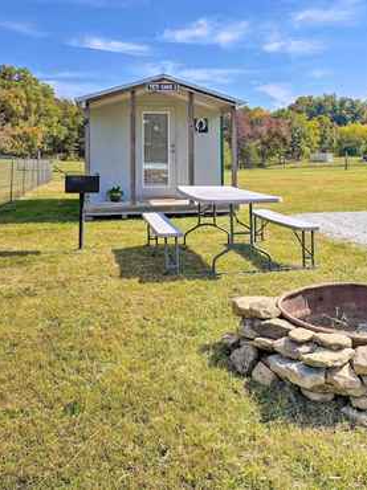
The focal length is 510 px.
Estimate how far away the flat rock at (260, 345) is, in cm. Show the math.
Endpoints: (249, 342), (274, 345)
Real span ~ 14.2 cm
Span in pixels = sqrt((274 - 249)**2 + (345 - 342)**2) = 25 px
Distance from the camera = focal length * real span / span in pixels = 510 * 14.2 / 25 = 289.7 cm
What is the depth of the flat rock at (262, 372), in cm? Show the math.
Endpoints: (257, 362), (276, 381)
Real span ~ 15.3 cm
Span in pixels = sqrt((276 - 257)**2 + (381 - 362)**2) = 27 px
Distance from the camera = focal length * real span / span in pixels = 510 * 15.3 / 27 = 289.0 cm
